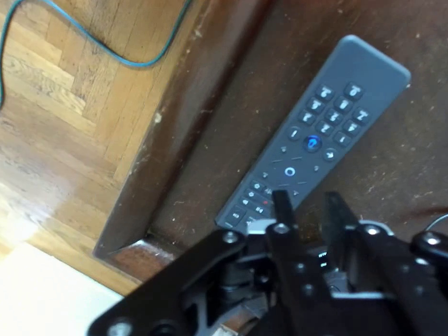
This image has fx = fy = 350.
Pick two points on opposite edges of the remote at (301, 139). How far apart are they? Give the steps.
Actual size: about 4.6 cm
Edges: (281, 125), (336, 164)
Apparent size = sqrt((336 - 281)^2 + (164 - 125)^2) = 67 px
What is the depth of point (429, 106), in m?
0.23
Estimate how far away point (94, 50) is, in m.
0.96
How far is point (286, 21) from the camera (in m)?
0.22
